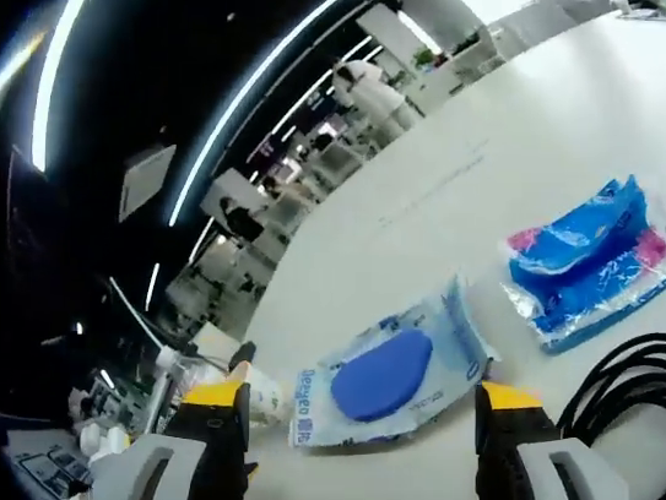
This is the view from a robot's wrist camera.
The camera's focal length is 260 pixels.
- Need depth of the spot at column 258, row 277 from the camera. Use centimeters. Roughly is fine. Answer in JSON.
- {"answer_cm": 426}
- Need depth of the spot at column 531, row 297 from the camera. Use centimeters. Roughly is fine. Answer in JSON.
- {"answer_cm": 13}
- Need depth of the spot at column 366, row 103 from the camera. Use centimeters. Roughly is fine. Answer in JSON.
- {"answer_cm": 232}
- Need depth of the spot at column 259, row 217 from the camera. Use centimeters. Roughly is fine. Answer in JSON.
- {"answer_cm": 339}
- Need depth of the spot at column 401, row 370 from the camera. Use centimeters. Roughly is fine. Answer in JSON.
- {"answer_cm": 19}
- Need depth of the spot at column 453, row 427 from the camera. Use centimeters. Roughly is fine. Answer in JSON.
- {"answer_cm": 13}
